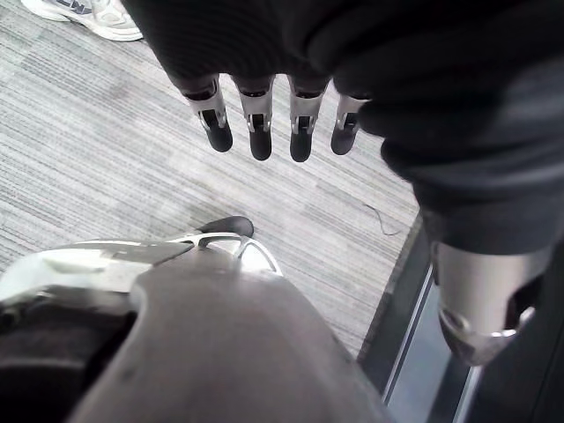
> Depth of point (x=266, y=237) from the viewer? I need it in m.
Roughly 0.578 m.
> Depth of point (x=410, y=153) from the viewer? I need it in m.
Roughly 0.066 m.
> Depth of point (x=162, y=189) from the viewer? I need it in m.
Roughly 0.547 m.
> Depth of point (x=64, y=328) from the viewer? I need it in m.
Roughly 0.074 m.
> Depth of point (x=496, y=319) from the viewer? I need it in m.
Roughly 0.074 m.
